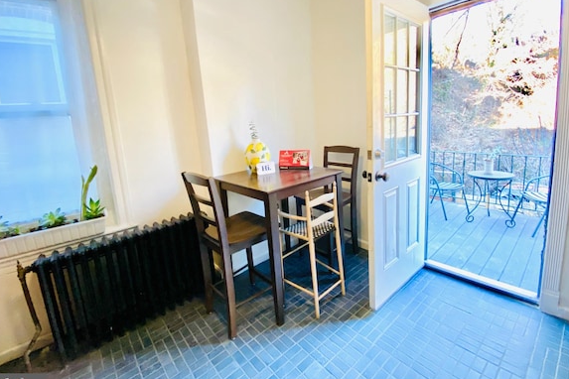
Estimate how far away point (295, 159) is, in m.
2.182
